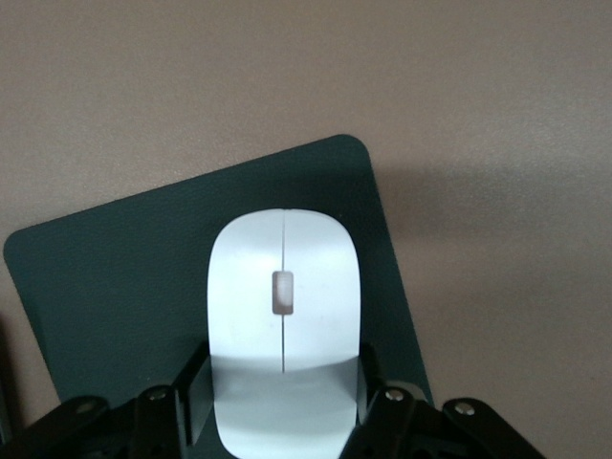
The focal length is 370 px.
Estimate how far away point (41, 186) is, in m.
0.157
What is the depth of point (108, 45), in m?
0.151
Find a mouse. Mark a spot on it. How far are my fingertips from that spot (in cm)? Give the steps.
Where the fingertips would meet: pixel (285, 373), depth ≈ 16.4 cm
Mouse: pixel (283, 289), depth ≈ 14.2 cm
Ahead = object depth − fingertip depth = 14.2 − 16.4 = -2.2 cm
Right of the fingertips ≈ 0.1 cm
Down from the fingertips ≈ -4.1 cm
Straight-line distance = √(ahead² + right² + down²) = √((-2.2)² + 0.1² + (-4.1)²) = 4.7 cm
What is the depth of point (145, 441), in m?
0.093
